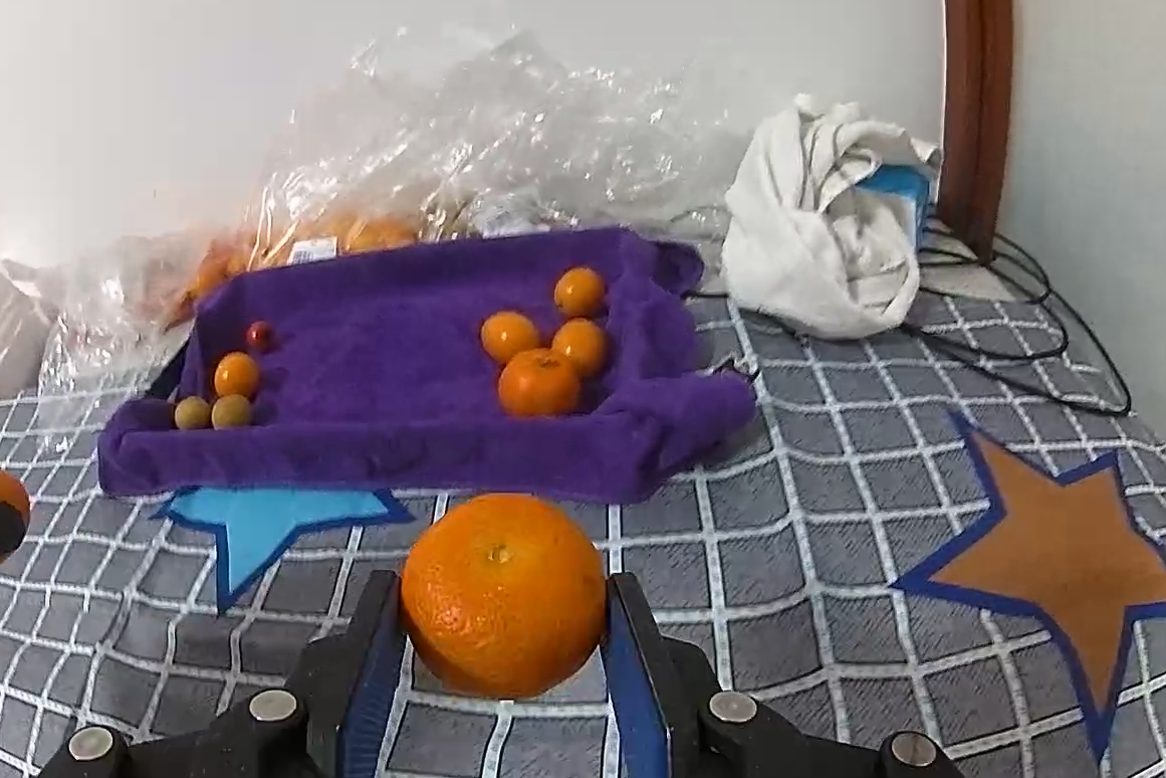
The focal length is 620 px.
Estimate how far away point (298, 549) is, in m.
0.304
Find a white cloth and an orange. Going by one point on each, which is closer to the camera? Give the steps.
White cloth: at (817, 253), depth ≈ 31.7 cm
Orange: at (503, 589), depth ≈ 10.5 cm
Compare the depths: 10.5 < 31.7
Answer: orange
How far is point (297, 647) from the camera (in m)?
0.255
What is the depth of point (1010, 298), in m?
0.356
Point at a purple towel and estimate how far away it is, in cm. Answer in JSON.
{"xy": [376, 376], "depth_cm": 39.3}
